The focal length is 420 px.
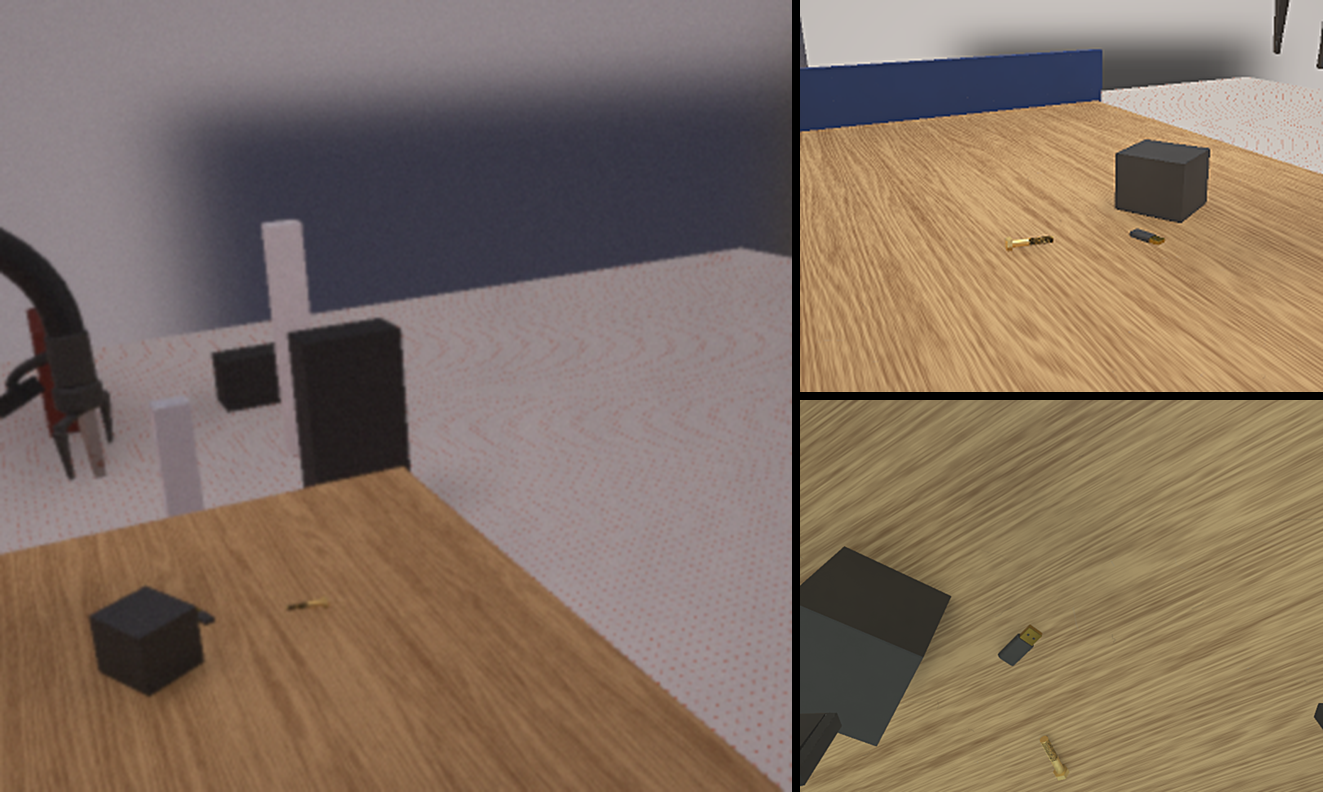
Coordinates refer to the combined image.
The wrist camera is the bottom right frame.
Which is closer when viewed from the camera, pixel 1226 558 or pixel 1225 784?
pixel 1226 558

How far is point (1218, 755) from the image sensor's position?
38.1 cm

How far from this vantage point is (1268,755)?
38.1cm

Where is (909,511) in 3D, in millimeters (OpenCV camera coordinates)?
(-96, -54, 266)

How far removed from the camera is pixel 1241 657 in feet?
1.065

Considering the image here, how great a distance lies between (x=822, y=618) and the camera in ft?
0.733

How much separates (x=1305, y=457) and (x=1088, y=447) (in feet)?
0.426

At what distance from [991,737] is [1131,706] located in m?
0.126

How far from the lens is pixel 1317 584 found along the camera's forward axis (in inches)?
11.49

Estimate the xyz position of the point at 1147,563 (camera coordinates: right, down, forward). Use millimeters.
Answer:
(58, -22, 284)

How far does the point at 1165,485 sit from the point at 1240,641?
13.7 centimetres

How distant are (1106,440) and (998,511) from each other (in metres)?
0.079

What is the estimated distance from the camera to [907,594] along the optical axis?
0.895 ft

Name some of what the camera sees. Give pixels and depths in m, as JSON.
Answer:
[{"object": "plug", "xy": [1020, 645], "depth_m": 0.311}, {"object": "bolt", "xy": [1054, 759], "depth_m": 0.371}, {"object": "box", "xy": [863, 640], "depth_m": 0.231}]

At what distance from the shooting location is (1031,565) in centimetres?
28.5

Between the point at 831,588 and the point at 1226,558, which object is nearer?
the point at 831,588

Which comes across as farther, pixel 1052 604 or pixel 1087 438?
pixel 1052 604

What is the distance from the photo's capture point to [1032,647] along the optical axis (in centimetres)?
31.3
